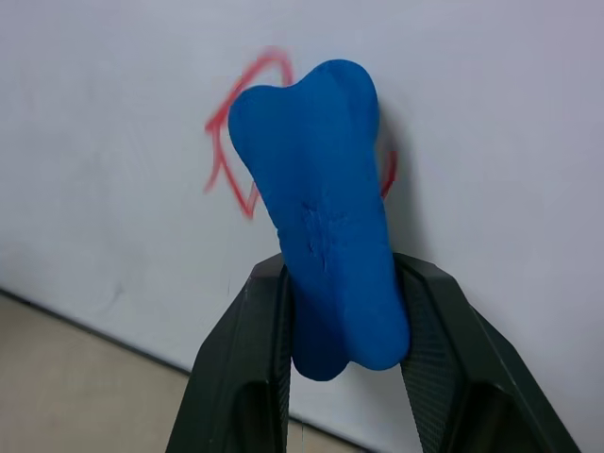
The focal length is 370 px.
Compared with the drawings located at [221, 157], is the spot at pixel [138, 363] closer to the camera? Answer yes or no.
No.
Compared with the eraser located at [321, 212], is the spot at pixel [208, 52] closer to the camera? Answer yes or no.
No.
Compared with the spot at pixel [89, 325], is the spot at pixel [357, 96] closer to the camera? Answer yes or no.
Yes.
Compared with the spot at pixel [138, 266], is the spot at pixel [362, 310] closer to the camera? Answer yes or no.
Yes.
Report the depth value at the spot at pixel [496, 379]. Measure in centimetres. Reply in plain English.
About 6.1cm.
Distance, the eraser located at [321, 212] to the drawings located at [221, 157], in centimetres? Reply in plain English.
Just about 5.1cm.
what's the real distance the spot at pixel [357, 96] to the spot at pixel [362, 310]
Measure in centimetres. Reply in plain English.
roughly 4.6cm
